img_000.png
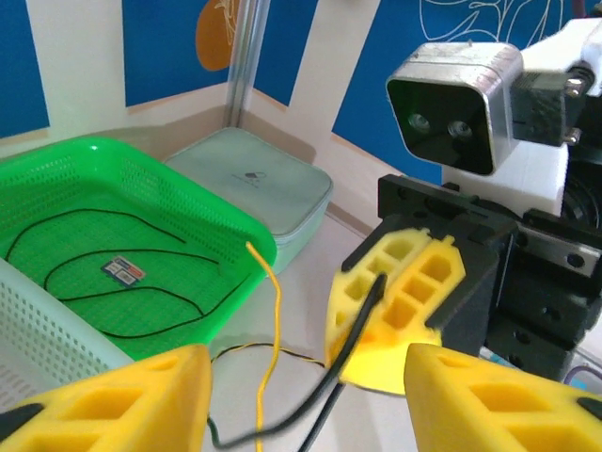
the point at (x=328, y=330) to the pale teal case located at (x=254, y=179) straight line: 20.5 inches
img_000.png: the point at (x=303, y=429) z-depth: 17.5 inches
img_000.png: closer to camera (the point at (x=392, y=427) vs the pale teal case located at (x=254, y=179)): The point at (x=392, y=427)
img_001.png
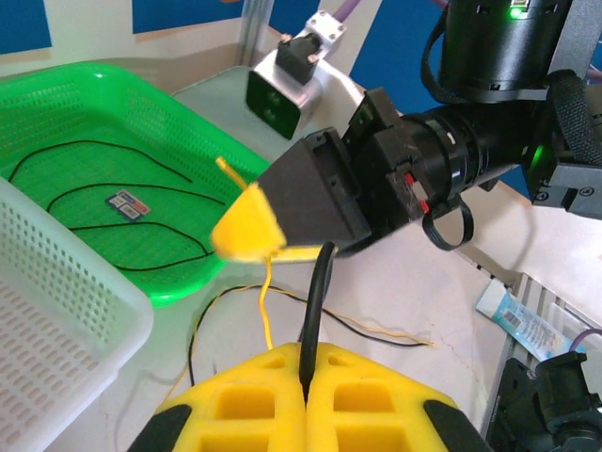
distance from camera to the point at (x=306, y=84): 8.2 inches
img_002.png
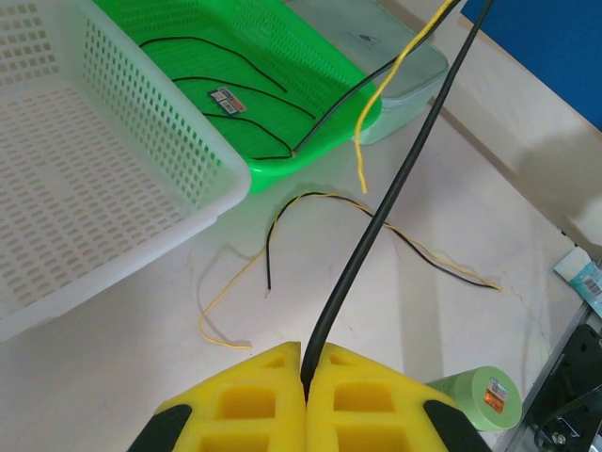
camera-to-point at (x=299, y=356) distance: 3.3 inches
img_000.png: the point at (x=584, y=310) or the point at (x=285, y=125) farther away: The point at (x=285, y=125)
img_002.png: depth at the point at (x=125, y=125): 17.6 inches
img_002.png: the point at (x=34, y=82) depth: 17.6 inches
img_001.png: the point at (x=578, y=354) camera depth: 16.2 inches
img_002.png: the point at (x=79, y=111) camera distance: 17.9 inches
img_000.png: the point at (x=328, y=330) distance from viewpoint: 5.5 inches
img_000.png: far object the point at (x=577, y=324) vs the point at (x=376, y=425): The point at (x=376, y=425)
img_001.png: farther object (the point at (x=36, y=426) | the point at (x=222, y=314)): The point at (x=222, y=314)
